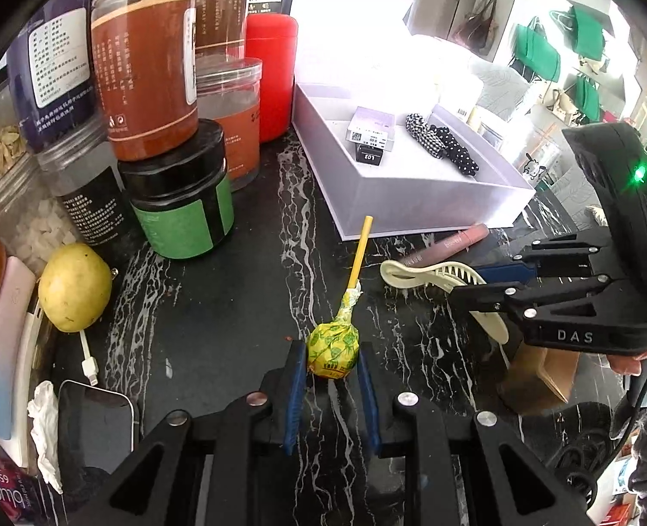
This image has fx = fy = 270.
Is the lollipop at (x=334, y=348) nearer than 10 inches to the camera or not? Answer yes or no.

Yes

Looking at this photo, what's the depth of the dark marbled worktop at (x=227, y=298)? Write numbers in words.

Six inches

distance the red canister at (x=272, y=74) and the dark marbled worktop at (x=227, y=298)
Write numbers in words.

Eight inches

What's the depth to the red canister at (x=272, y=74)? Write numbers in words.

Eight inches

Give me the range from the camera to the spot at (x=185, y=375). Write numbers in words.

Five inches

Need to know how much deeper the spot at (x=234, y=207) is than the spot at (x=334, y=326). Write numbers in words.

Four inches

